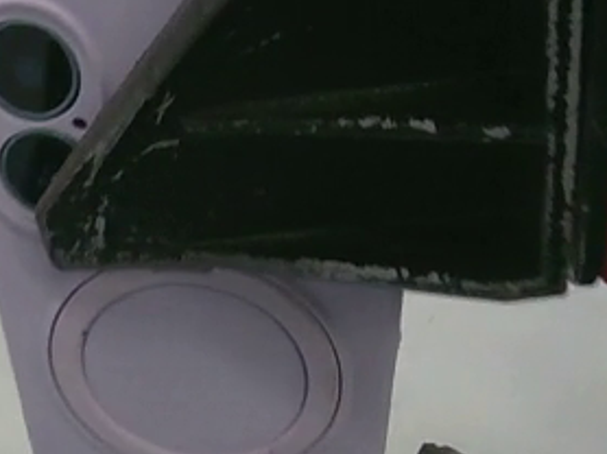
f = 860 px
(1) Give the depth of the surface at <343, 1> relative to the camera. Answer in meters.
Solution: 0.113 meters.
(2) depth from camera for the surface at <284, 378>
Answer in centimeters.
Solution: The camera is 15.7 centimeters from the surface at <284, 378>.
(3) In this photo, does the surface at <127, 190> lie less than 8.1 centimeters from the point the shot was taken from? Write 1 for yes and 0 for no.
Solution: 0
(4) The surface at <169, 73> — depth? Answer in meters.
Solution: I'd say 0.121 meters.
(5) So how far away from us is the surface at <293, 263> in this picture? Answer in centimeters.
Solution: Approximately 13.0 centimeters.
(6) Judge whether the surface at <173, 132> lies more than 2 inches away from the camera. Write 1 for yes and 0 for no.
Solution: 1
